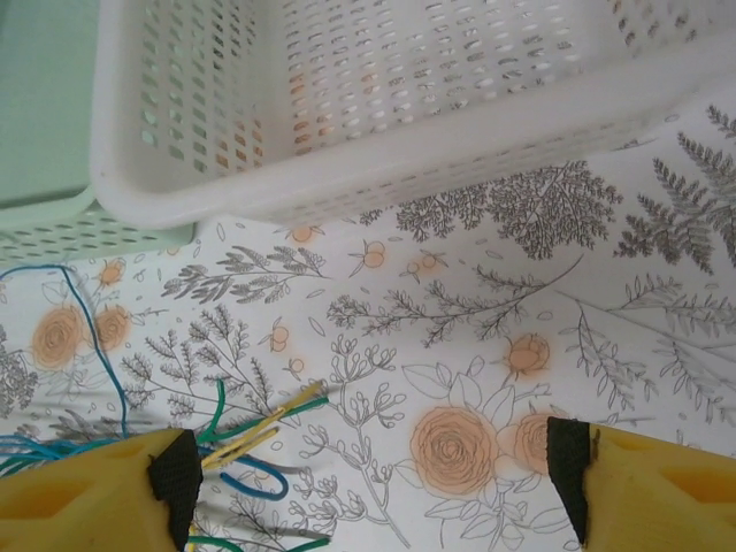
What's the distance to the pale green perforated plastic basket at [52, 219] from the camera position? 207 mm
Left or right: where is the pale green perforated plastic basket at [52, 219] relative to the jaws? left
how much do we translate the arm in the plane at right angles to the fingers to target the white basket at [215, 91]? 83 mm left and 60 mm up
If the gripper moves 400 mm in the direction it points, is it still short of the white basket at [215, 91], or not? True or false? false
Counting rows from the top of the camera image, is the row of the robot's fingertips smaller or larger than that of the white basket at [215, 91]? larger
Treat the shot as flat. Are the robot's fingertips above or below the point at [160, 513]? above
